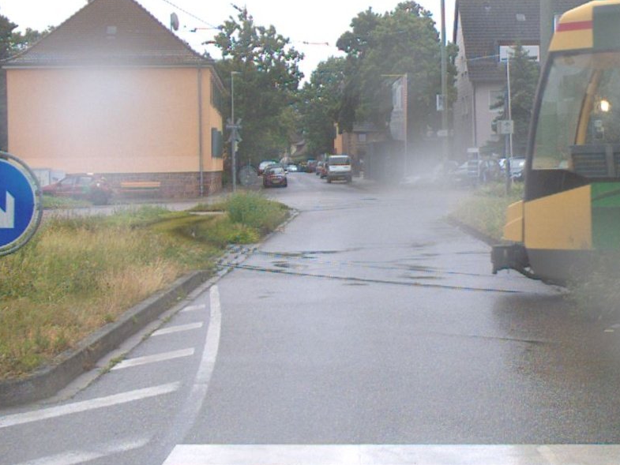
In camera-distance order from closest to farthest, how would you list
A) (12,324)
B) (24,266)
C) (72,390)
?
(72,390), (12,324), (24,266)

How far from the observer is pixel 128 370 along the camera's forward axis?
896 centimetres

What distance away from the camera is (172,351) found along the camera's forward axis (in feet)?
34.5

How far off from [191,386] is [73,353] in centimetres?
87

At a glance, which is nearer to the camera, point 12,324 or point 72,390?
point 72,390

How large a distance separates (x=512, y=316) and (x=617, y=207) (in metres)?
1.49

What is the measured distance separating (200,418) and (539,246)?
618 cm

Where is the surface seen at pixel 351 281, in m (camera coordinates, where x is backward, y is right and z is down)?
(-16.45, 0.55, 0.59)

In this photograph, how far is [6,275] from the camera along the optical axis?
13.5 m

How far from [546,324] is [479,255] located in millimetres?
2809

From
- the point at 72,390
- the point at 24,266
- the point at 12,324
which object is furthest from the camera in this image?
the point at 24,266

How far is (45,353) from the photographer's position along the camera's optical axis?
9.04 meters

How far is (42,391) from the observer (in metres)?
8.64

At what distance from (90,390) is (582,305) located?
17.1ft

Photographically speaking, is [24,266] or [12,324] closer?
[12,324]

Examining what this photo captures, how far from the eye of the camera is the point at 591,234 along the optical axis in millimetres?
12650

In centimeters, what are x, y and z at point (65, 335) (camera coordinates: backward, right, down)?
(-964, -179, 72)

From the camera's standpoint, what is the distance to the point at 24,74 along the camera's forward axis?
67.0m

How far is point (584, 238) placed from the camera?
12.7 m

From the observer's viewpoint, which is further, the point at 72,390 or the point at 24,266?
the point at 24,266

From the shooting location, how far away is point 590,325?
38.2 ft

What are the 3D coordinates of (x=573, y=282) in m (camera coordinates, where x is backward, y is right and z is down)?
(-11.94, 2.49, 0.45)

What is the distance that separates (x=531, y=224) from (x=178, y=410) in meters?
5.47
